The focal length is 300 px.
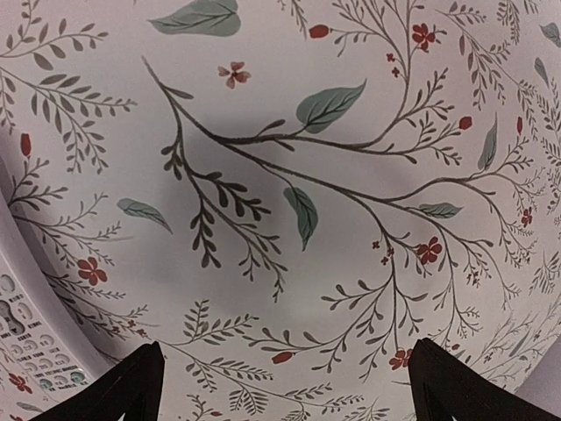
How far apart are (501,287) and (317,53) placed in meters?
0.193

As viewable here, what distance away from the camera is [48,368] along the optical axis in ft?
0.320

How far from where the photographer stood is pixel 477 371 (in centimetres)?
19.5

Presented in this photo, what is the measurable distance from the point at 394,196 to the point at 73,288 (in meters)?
0.154

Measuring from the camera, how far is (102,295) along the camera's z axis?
11.5cm

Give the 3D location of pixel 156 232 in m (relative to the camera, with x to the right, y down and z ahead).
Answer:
(-0.050, 0.010, 0.113)

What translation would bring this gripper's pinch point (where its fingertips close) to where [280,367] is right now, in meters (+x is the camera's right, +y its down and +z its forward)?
(-0.002, 0.032, 0.051)

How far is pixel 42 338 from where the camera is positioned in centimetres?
9.4

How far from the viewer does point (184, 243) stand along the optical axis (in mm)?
116

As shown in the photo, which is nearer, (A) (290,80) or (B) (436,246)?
(A) (290,80)

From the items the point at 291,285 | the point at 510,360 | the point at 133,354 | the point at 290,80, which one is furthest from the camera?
the point at 510,360

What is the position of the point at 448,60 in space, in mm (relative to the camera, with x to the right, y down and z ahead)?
(79, -71, 115)

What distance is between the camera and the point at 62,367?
99mm

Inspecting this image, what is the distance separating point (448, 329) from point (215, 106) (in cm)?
18.7

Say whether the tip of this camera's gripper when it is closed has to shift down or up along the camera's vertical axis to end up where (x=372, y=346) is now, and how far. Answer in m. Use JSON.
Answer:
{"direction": "down", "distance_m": 0.026}

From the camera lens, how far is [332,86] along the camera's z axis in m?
0.110

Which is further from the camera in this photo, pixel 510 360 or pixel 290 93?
pixel 510 360

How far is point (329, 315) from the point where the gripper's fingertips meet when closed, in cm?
5.1

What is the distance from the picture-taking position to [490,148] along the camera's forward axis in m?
0.133

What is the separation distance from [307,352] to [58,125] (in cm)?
15.7

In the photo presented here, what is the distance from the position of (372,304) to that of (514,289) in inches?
5.17

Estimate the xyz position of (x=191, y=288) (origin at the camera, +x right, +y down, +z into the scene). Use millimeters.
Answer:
(-39, 35, 122)

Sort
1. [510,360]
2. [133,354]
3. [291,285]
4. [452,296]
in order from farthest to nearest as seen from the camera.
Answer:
[510,360]
[452,296]
[291,285]
[133,354]

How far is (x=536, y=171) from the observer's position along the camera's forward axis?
0.481 ft

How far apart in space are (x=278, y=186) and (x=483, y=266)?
5.50 inches

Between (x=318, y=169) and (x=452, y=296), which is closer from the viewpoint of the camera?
(x=318, y=169)

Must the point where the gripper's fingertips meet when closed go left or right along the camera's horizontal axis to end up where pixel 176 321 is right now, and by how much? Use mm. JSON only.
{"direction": "left", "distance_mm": 50}
